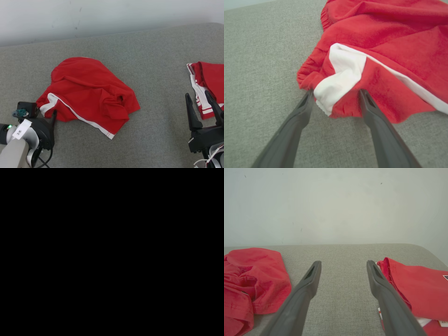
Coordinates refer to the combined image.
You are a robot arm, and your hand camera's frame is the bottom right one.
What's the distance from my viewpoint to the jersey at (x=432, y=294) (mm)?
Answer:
About 181 millimetres.
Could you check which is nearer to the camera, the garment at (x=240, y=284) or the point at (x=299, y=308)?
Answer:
The point at (x=299, y=308).
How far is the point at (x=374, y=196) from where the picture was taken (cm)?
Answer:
About 46.8 centimetres.
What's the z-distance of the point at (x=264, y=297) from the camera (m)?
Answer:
About 0.201 metres.
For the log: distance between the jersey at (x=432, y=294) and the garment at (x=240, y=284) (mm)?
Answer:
About 323 millimetres.
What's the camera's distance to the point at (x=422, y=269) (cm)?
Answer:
About 24.3 centimetres.
